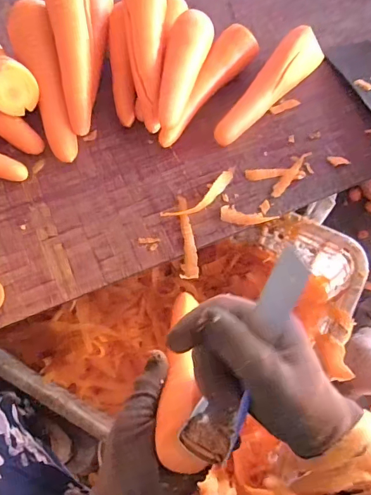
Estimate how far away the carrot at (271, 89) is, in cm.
51.8
